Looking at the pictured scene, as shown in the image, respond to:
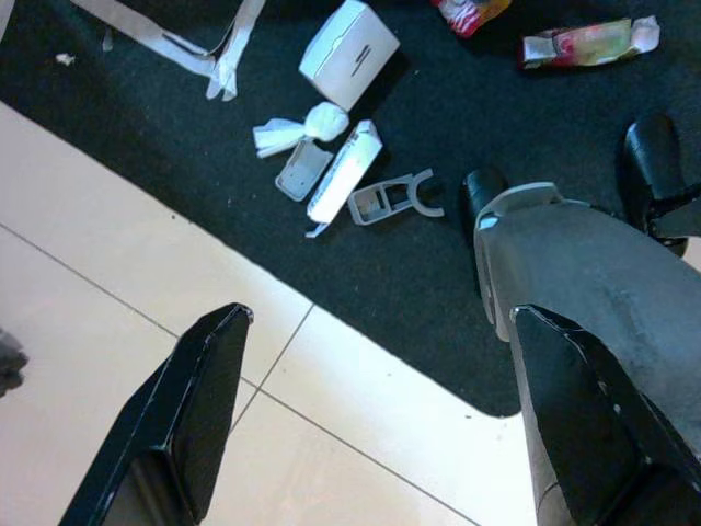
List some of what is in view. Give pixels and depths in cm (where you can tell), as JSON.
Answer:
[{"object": "white box", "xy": [348, 46], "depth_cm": 51.0}, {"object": "pale floor tiles", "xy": [133, 363]}]

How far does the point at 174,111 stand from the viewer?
0.613m

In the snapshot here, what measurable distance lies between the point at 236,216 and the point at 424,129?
11.40 inches

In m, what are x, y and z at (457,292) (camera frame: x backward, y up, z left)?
(-0.639, -0.047, -0.148)

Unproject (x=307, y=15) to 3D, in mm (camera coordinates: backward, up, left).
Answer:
(-564, 309, 60)

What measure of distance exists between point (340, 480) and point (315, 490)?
0.048 meters

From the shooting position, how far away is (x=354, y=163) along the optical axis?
1.889 ft

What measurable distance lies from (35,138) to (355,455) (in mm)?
692

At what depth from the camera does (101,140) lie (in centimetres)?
63.8

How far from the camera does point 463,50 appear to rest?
1.822ft

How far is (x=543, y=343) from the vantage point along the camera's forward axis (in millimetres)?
99

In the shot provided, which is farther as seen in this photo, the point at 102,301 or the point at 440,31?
the point at 102,301

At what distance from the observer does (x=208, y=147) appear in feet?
2.032

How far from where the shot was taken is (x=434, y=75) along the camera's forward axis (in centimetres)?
56.5

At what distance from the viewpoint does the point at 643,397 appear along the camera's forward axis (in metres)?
0.075

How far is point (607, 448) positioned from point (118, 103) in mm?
707

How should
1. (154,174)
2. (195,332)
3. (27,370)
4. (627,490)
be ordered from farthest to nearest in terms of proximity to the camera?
1. (27,370)
2. (154,174)
3. (195,332)
4. (627,490)

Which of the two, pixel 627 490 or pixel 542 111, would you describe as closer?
pixel 627 490
